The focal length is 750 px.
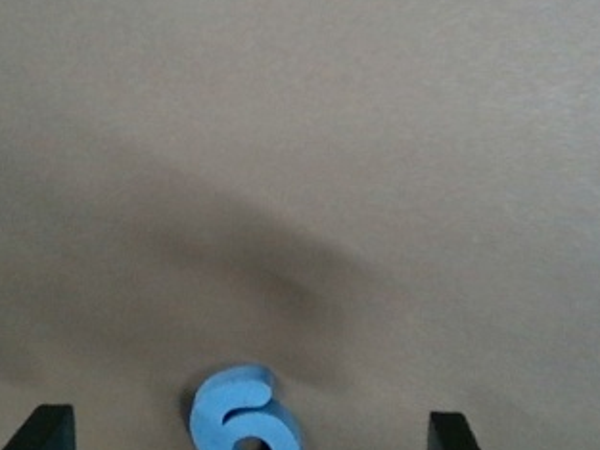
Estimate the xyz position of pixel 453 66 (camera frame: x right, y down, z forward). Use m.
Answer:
(0.034, -0.036, 0.165)

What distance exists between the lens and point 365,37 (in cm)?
16.2

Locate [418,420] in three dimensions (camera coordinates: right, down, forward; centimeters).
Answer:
(3.0, 4.9, 19.2)

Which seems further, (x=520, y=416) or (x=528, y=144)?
(x=520, y=416)

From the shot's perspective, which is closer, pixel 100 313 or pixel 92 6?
pixel 92 6

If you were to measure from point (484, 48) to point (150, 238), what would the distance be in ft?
0.289

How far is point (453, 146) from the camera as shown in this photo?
0.170m

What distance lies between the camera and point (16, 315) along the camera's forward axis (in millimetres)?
180

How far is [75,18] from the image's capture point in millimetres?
159

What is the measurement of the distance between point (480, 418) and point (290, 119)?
9.1 cm

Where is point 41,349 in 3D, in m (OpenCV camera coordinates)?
(-0.063, 0.030, 0.183)

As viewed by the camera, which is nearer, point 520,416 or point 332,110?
point 332,110

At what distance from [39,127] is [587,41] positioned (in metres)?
0.125

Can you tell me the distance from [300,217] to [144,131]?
41mm

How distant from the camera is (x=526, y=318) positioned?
0.605 ft

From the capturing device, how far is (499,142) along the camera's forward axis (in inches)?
6.71

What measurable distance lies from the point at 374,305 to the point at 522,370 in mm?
42

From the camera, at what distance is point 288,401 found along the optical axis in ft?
0.623

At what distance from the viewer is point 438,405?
0.627ft

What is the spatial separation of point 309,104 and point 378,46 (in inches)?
0.78

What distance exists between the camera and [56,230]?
17.4 centimetres
